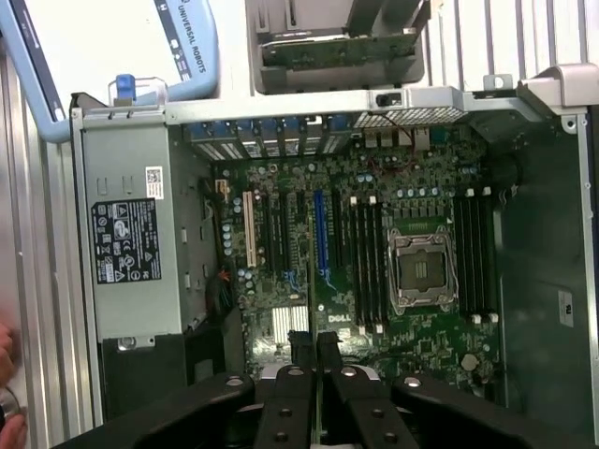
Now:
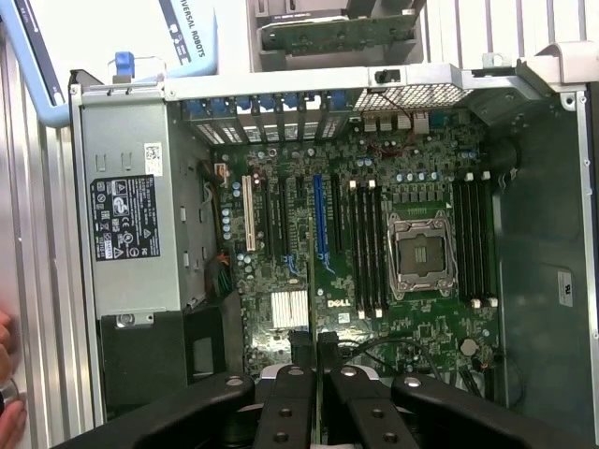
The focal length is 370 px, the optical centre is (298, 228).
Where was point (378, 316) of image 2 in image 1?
[379, 331]
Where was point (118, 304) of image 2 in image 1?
[119, 327]
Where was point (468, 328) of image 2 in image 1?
[468, 343]
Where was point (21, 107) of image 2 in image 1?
[22, 121]
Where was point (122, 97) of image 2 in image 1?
[123, 121]
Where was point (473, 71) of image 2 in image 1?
[474, 92]
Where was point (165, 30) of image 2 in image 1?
[165, 45]
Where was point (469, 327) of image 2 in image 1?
[469, 342]
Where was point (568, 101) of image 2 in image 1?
[569, 124]
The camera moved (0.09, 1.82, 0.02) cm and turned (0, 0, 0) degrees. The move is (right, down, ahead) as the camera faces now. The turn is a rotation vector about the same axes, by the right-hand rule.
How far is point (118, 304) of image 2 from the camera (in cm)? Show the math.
Same point in image 1: (119, 327)
Lens distortion: small
Without the rotation = (119, 327) rotated by (0, 0, 0) degrees = (119, 327)
Disparity in y = 327 − 304 = 23 px
Pixels from centre = 327 − 228 = 99 px
Depth = (focal length × move down − pixels from centre × move ahead) / disparity = (370 × 1.82 − 99 × 0.02) / 23 = (673.4 − 1.98) / 23 = 671.42 / 23 = 29.2 cm
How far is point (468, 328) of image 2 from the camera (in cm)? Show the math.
Same point in image 1: (468, 343)
Lens distortion: small
Without the rotation = (468, 343) rotated by (0, 0, 0) degrees = (468, 343)
Disparity in y = 343 − 328 = 15 px
Pixels from centre = 343 − 228 = 115 px
Depth = (focal length × move down − pixels from centre × move ahead) / disparity = (370 × 1.82 − 115 × 0.02) / 15 = (673.4 − 2.3) / 15 = 671.1 / 15 = 44.7 cm
